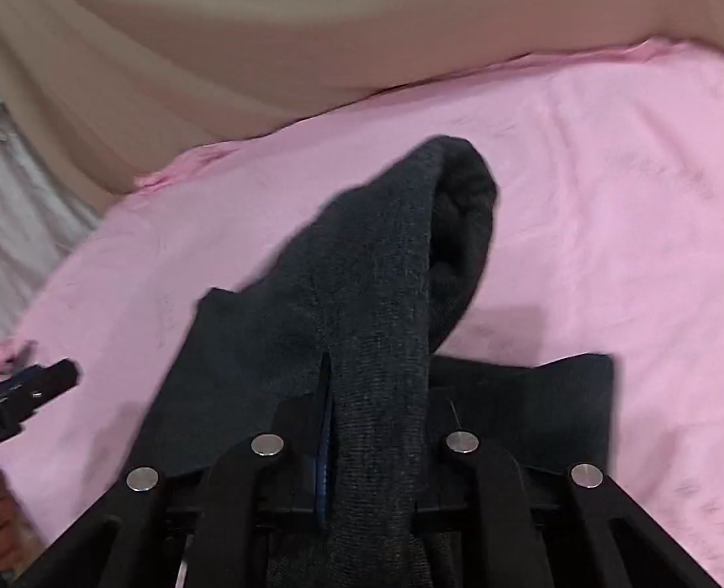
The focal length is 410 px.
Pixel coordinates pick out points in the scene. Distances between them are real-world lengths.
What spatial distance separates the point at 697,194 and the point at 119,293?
2.321 ft

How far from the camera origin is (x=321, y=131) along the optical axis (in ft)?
1.98

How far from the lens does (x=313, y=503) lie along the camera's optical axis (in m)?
0.07

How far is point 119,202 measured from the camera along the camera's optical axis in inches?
36.33

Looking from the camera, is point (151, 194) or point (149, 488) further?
point (151, 194)

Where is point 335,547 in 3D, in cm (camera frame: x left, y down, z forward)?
(0.5, 5.4, 7.4)

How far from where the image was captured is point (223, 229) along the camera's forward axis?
530 mm

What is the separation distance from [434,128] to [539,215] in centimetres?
23.1

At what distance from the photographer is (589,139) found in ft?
1.07

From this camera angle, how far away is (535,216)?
0.983ft

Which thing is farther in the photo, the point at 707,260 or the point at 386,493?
the point at 707,260

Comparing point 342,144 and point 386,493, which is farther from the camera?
point 342,144

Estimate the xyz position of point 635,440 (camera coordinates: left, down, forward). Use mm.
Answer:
(-140, 78, 166)

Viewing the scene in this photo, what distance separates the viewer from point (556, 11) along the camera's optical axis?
0.35 meters

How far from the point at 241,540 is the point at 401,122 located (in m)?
0.54

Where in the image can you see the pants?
(380, 283)

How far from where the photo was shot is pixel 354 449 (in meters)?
0.09

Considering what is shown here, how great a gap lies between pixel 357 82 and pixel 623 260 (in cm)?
45.4
